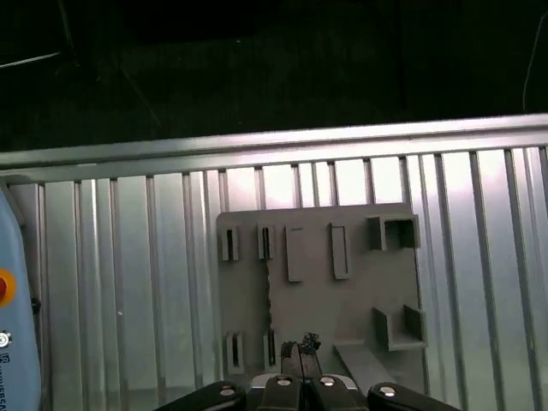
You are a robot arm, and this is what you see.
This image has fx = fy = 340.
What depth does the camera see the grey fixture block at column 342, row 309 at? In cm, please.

35.4 centimetres.

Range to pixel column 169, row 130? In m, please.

1.200 metres.

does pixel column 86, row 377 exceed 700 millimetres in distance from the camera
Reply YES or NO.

NO.

